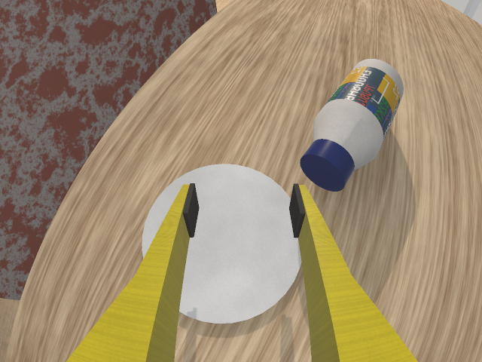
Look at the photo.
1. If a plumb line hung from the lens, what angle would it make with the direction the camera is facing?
25 degrees
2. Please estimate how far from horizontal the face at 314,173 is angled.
90 degrees
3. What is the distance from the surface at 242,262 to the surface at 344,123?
9.7 centimetres
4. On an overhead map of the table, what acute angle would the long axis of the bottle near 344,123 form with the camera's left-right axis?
51 degrees
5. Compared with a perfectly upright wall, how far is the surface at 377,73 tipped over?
85 degrees
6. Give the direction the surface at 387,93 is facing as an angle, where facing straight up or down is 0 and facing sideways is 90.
27 degrees
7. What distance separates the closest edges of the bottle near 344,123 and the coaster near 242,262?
1.6 centimetres
